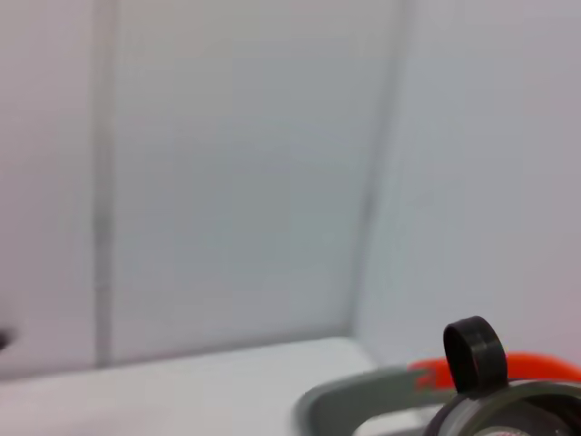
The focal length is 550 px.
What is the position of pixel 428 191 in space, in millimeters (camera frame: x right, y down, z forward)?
(171, -37, 716)

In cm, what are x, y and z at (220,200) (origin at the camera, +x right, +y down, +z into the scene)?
(-10.3, -2.6, 74.3)

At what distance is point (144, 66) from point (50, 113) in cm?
12.3

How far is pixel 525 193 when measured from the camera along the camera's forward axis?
57.2cm

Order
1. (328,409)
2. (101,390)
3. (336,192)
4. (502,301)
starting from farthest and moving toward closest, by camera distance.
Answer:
(336,192), (101,390), (502,301), (328,409)

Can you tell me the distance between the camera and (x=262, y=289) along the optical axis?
2.668ft

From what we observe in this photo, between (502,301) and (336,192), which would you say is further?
(336,192)

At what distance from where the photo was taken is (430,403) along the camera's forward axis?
18.10 inches

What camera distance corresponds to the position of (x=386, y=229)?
2.650 feet

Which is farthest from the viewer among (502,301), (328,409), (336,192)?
(336,192)

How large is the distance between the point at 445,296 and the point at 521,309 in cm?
12.3

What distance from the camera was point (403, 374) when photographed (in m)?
0.438

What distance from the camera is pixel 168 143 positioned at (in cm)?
69.7

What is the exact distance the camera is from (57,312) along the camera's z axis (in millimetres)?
736

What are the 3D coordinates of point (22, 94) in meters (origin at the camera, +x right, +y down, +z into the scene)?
(-0.313, -0.143, 0.635)

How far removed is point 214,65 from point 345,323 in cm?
44.6

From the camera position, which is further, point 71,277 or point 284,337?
point 284,337

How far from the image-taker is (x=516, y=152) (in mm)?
581

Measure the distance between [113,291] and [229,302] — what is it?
6.32 inches

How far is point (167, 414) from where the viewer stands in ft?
2.154

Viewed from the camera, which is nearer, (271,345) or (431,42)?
(431,42)

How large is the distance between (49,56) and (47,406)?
1.335 ft

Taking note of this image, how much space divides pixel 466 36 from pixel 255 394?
502 mm
